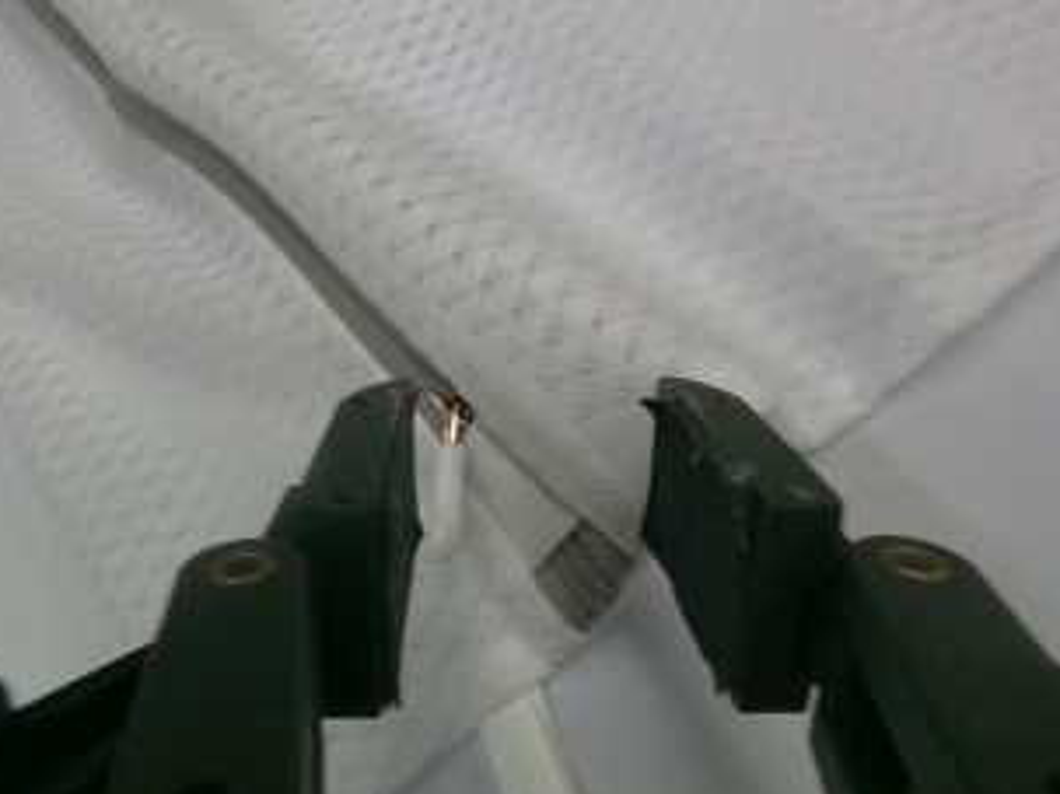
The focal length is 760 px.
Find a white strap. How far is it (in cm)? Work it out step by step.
Location: (533, 771)
Edge pixels: (499, 783), (562, 762)
Size in pixels = √((562 − 499)² + (783 − 762)²) = 66 px
Physical size ≈ 1.1 cm
Depth = focal length × physical size ÷ size in pixels = 760 × 1.1 ÷ 66 = 12.7 cm
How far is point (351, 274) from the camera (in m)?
0.148
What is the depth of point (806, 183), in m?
0.154
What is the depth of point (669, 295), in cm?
15.1
